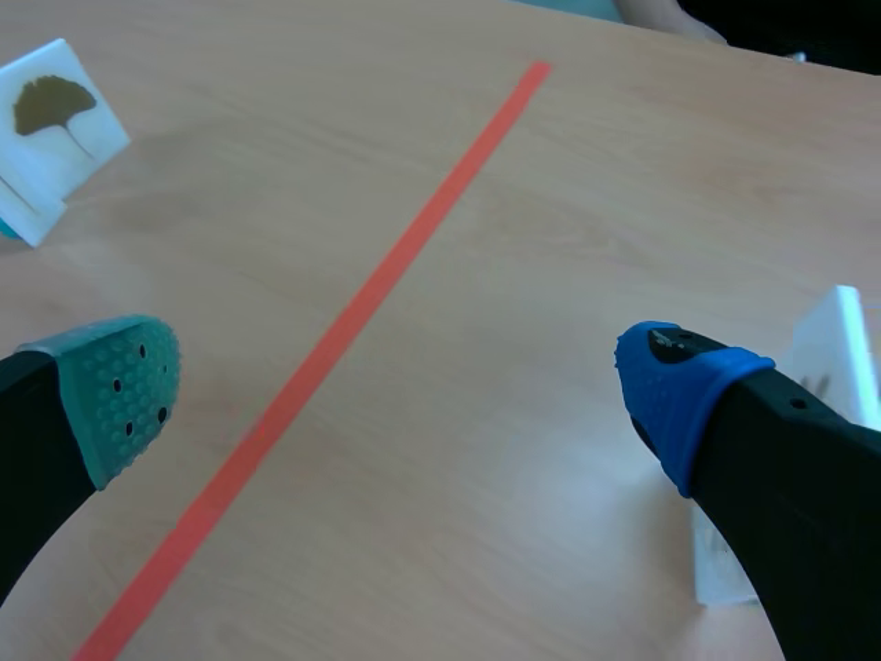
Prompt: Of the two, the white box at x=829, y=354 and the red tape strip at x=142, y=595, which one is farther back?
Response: the red tape strip

